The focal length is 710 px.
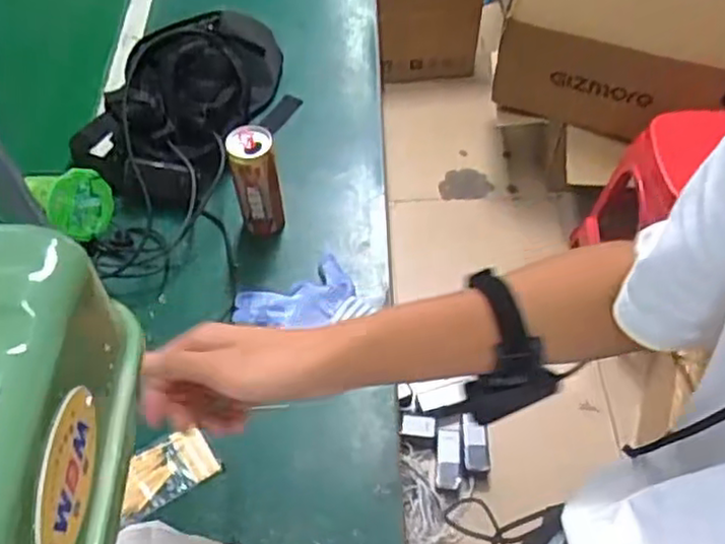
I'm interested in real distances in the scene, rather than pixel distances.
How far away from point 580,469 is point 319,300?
90.7cm

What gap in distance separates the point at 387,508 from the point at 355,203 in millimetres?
422

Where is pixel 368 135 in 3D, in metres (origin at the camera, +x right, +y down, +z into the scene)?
(0.008, -0.204, 1.058)

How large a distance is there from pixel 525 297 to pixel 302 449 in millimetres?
367

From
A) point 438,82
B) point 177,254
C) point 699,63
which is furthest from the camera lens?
point 438,82

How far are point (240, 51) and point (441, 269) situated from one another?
1.044m

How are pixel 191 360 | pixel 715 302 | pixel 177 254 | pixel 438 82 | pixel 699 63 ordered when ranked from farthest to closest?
pixel 438 82 > pixel 699 63 > pixel 177 254 > pixel 191 360 > pixel 715 302

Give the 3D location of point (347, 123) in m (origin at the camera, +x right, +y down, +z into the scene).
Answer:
(-0.023, -0.228, 1.084)

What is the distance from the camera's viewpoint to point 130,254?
905 mm

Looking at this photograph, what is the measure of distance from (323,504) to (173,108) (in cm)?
58.1

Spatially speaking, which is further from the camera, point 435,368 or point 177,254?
point 177,254

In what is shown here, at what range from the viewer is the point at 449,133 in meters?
2.106

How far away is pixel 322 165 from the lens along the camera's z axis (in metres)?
1.009

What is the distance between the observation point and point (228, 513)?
727 millimetres

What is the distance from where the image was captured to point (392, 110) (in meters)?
2.151

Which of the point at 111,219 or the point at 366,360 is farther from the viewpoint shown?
the point at 111,219

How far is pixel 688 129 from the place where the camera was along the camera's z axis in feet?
5.051

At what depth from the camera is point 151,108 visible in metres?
0.973

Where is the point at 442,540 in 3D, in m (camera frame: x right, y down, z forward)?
(0.160, 0.538, 1.418)

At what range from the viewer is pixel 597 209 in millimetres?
1739

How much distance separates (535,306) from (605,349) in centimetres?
6.0

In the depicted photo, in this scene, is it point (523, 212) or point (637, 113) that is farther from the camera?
point (523, 212)

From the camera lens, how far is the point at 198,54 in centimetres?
103.8
